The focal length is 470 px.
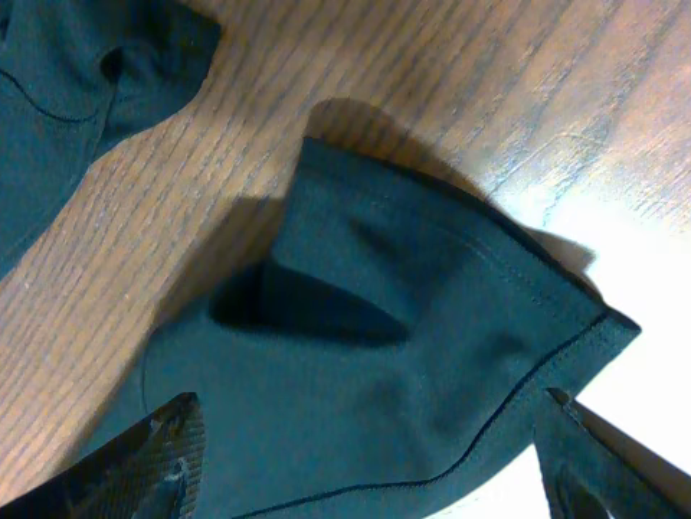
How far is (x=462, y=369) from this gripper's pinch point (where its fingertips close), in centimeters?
4.8

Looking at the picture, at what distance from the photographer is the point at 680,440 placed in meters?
0.16

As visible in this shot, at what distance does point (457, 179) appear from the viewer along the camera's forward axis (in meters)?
0.14

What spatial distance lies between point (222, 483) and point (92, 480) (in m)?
0.13

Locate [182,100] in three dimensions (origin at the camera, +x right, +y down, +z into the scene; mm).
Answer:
(-47, -46, 136)

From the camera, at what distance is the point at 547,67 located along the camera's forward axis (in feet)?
0.40

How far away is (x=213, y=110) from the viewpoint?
0.463ft

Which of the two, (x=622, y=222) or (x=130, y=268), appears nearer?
(x=622, y=222)

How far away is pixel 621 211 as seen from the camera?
13.2cm

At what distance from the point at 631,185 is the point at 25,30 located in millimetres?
165

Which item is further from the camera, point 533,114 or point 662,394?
point 662,394

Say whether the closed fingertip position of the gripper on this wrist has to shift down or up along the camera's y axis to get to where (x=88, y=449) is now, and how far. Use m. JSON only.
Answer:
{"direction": "down", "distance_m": 0.048}

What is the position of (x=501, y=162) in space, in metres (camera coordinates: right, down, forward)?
(0.045, -0.028, 0.133)

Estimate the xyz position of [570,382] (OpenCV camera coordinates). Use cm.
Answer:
(6.7, 3.6, 13.4)

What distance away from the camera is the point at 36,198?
15.8cm

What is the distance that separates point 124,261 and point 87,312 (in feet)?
0.10

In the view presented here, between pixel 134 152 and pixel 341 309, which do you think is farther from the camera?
pixel 134 152

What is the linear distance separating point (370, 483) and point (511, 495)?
0.06 m

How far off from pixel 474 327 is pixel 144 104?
114 millimetres

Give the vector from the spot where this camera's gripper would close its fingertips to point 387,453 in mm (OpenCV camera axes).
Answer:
(9, 26, 50)

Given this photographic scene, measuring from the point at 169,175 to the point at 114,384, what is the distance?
0.309 feet

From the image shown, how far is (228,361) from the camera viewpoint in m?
0.14

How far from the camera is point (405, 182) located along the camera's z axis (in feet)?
0.41

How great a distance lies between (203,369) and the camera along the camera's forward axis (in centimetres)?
14.6

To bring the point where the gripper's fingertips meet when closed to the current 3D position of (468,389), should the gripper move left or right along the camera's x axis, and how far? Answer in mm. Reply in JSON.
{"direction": "right", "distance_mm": 32}
